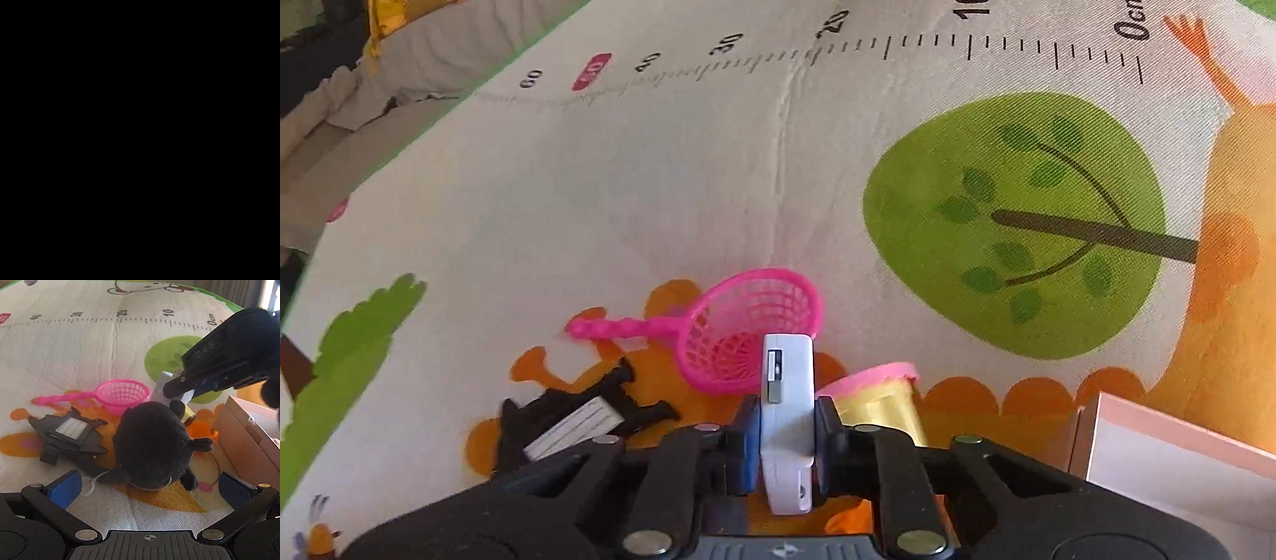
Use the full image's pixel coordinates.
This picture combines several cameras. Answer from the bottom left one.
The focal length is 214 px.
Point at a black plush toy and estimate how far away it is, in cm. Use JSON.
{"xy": [153, 443], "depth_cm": 17.4}
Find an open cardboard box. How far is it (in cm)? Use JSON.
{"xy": [257, 443], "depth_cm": 24.3}
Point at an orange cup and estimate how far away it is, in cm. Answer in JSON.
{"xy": [202, 430], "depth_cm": 28.3}
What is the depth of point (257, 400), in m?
0.408
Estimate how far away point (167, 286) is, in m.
0.545
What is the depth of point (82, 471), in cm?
18.7
